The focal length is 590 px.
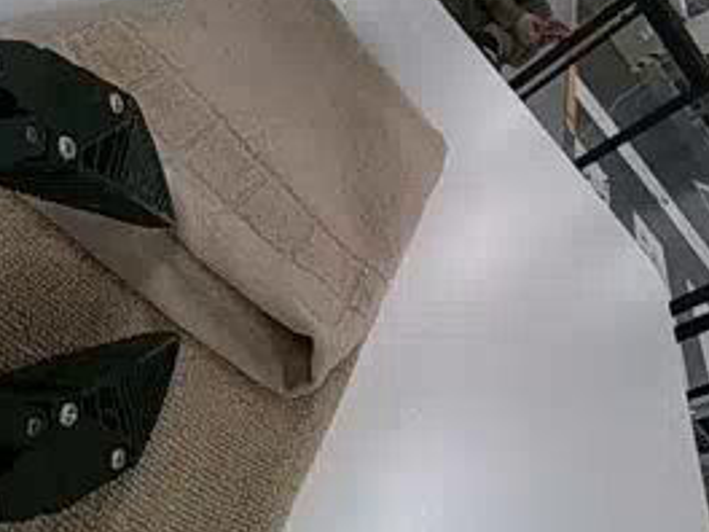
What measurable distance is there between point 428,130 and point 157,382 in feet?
0.986

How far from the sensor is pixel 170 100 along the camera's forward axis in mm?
256

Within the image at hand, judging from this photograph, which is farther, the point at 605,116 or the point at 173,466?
the point at 605,116

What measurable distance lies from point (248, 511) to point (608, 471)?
11.13 inches

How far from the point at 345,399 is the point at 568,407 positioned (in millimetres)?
201

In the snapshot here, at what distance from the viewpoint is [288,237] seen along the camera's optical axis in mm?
261

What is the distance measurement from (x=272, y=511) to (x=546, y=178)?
47.2 centimetres

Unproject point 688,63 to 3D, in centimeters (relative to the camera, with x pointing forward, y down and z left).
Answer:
(147.4, -52.4, -86.4)

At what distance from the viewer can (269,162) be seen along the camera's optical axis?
0.280m

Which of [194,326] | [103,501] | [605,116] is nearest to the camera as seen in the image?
[103,501]

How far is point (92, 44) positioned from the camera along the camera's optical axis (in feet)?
0.787

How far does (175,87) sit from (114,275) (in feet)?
0.341

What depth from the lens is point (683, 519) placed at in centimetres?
41.9

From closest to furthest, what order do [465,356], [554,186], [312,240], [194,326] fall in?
1. [194,326]
2. [312,240]
3. [465,356]
4. [554,186]

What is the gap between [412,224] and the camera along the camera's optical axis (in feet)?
1.135

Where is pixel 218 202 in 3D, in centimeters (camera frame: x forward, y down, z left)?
(23.9, -2.5, 5.5)

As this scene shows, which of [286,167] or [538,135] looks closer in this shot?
[286,167]

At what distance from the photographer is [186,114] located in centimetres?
25.8

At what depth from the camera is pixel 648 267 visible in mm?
682

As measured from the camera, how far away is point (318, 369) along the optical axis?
224 mm

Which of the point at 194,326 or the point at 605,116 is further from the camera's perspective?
the point at 605,116

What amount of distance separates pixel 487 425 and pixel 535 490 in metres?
0.045

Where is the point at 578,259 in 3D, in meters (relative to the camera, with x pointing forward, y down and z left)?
(0.527, -0.006, -0.206)
